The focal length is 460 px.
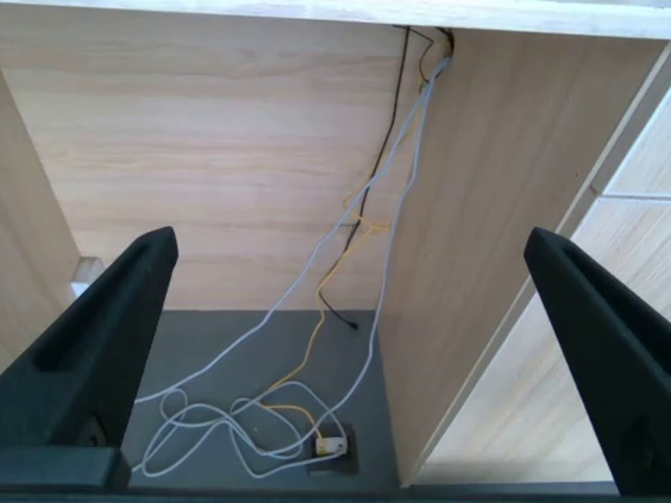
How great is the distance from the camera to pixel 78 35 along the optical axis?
0.745 m

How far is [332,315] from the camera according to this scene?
1231 mm

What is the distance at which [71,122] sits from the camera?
0.843 metres

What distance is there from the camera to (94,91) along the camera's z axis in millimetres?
808

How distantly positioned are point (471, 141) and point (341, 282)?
0.590 meters

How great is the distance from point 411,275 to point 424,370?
18.4cm

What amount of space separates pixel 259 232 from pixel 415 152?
37.8cm

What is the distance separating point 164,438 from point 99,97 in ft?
2.286

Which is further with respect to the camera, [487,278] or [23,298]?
[23,298]

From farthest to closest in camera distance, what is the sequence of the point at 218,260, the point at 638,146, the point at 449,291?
the point at 218,260
the point at 449,291
the point at 638,146

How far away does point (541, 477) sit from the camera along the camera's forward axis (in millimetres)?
893

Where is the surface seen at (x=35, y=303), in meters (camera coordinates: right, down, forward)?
(-0.556, 0.099, 0.867)

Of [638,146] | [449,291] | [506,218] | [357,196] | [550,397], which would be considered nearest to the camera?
[638,146]

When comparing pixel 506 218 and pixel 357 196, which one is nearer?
pixel 506 218

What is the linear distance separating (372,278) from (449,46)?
1.890 feet

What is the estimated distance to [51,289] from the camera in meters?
0.923

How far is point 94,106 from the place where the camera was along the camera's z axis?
826mm

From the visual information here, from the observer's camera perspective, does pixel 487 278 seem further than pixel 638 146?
Yes

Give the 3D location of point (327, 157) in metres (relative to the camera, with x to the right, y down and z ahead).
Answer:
(-0.016, -0.177, 0.922)

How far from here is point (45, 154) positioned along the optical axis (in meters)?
0.884

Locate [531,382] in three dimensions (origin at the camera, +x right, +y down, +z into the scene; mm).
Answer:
(253, 170, 622)

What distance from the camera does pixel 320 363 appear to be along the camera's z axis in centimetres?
114.2

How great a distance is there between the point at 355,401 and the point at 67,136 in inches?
31.68
